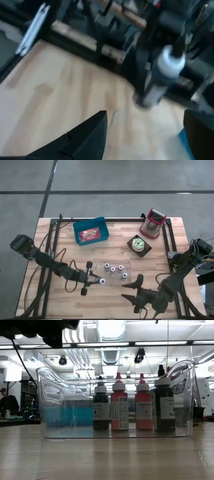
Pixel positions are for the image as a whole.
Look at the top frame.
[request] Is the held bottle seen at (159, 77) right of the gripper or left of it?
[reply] right
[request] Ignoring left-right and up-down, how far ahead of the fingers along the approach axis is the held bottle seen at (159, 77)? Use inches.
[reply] 3.8 inches
